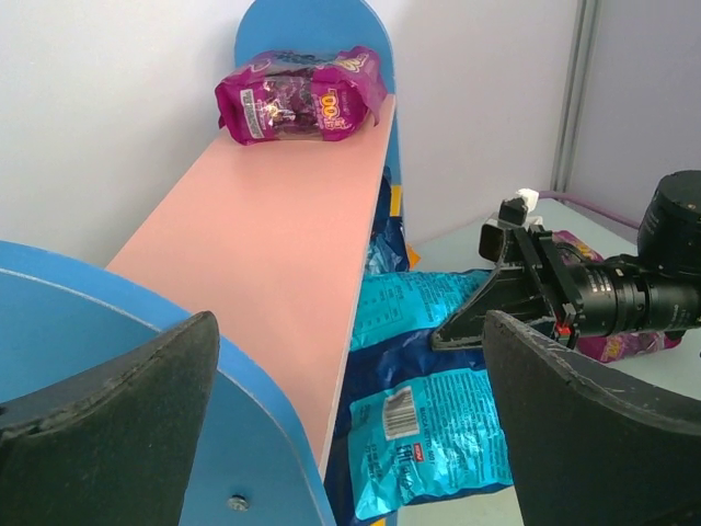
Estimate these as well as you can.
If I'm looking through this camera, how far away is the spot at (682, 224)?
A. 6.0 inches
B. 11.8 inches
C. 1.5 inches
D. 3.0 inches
B

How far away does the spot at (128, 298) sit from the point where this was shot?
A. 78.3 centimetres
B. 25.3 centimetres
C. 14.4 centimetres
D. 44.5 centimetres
C

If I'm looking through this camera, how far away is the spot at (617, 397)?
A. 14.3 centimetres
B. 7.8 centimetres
B

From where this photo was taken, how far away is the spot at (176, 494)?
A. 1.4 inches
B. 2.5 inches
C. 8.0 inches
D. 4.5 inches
D

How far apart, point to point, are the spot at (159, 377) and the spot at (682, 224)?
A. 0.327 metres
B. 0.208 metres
A

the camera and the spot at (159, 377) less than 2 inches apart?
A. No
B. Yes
A

